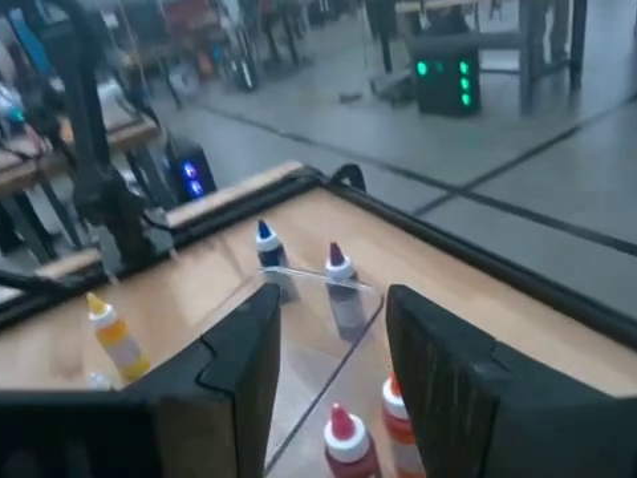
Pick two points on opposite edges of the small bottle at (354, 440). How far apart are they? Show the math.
True size: about 3.0 cm
Opposite edges: (326, 443), (372, 439)
Apparent size = sqrt((372 - 326)^2 + (443 - 439)^2) = 46 px
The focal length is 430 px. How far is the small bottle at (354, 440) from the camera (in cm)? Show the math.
Depth = focal length * true size / apparent size = 430 * 3.0 / 46 = 28.0 cm
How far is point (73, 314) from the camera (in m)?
0.680
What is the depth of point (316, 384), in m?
0.435
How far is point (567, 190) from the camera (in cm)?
208.8
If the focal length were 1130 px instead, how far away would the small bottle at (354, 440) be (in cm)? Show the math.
Depth = focal length * true size / apparent size = 1130 * 3.0 / 46 = 73.7 cm
